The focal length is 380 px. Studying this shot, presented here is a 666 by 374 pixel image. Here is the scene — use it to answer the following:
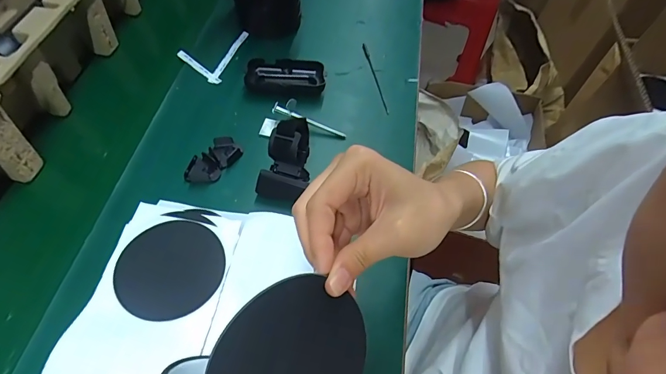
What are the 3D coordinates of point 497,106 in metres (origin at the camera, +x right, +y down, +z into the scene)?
(0.486, -0.237, 1.127)

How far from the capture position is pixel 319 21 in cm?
92.3

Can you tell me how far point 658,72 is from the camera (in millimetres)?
737

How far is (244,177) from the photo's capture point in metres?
0.469

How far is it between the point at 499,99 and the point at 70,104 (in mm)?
1035

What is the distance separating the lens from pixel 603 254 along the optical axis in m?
0.244

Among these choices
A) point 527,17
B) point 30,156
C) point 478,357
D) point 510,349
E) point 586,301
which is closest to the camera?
point 586,301

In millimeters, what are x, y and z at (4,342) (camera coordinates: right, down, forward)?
(-307, 145, 357)

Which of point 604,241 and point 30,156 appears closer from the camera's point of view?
point 604,241

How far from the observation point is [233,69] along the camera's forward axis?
56.8 centimetres

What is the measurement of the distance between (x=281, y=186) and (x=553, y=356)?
0.294 meters

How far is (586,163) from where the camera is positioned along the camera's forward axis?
25.6 cm

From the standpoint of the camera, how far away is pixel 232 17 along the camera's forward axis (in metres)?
0.612

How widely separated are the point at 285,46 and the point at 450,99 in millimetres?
644

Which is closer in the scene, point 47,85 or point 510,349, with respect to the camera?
point 510,349

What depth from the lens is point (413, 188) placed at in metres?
0.236

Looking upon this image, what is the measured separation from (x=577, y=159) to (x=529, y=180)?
37 mm

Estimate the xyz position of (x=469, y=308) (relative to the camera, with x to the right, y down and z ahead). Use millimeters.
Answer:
(169, 151, 476)

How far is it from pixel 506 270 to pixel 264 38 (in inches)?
20.02

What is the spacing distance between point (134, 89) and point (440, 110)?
634 millimetres

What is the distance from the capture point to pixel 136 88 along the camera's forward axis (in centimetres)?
63.9

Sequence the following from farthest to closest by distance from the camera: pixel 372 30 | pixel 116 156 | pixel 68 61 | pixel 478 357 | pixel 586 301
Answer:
1. pixel 372 30
2. pixel 116 156
3. pixel 68 61
4. pixel 478 357
5. pixel 586 301

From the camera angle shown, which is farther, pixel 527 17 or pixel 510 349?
pixel 527 17
